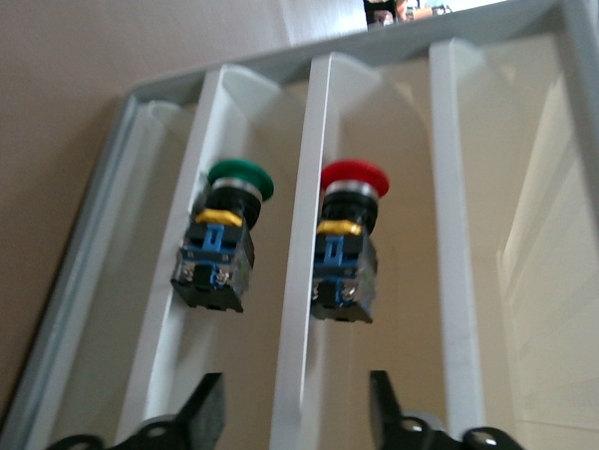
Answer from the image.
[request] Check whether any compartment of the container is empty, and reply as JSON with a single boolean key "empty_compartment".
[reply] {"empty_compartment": true}
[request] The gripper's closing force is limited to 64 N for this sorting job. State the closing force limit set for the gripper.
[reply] The gripper's closing force limit is 64 N.
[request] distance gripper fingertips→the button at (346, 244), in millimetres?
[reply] 68
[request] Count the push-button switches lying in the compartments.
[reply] There are two push-button switches.
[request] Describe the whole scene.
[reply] A pale container with a grey rim is split by white dividers into long compartments. Two push-button switches, one with a green cap and one with a red cap, lie in separate compartments. Two black gripper fingers reach in from the bottom edge of the view.
